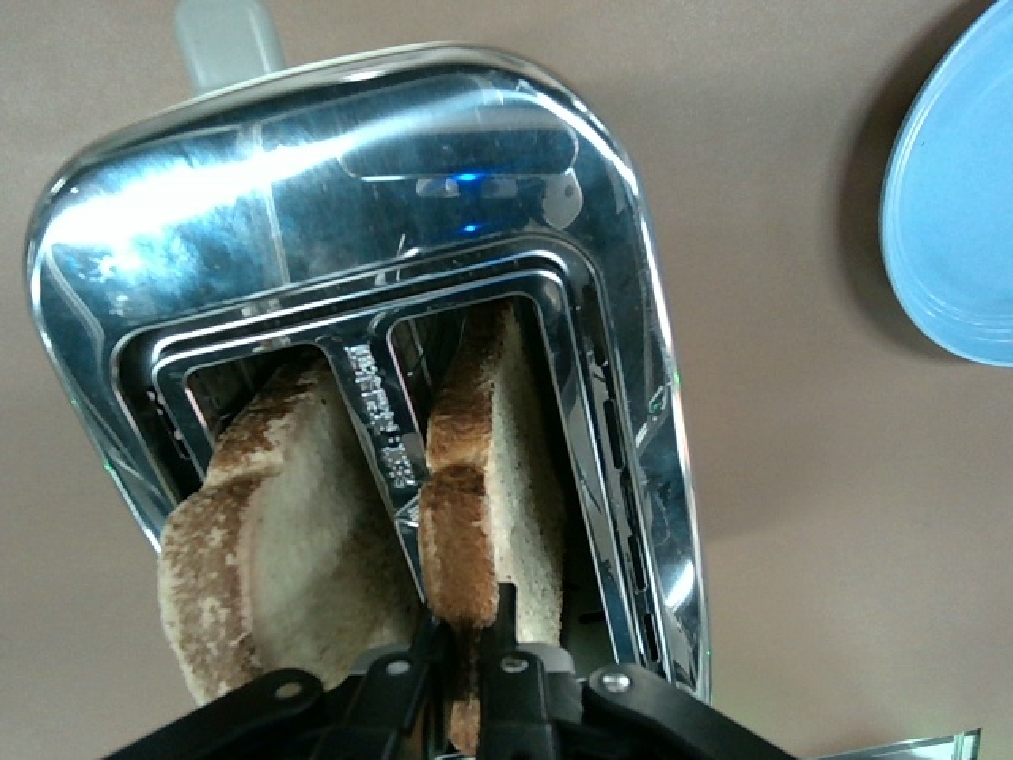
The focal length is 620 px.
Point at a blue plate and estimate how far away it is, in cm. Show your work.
Pixel: (947, 190)
Edges: (947, 54), (947, 347)
Apparent size = 347 - 54 = 293 px
Actual size: about 14.6 cm
Depth = focal length * actual size / apparent size = 620 * 14.6 / 293 = 30.9 cm
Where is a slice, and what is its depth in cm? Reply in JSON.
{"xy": [282, 569], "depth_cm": 14.0}
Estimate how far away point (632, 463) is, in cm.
16.4
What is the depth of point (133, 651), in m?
0.420
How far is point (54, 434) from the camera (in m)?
0.352
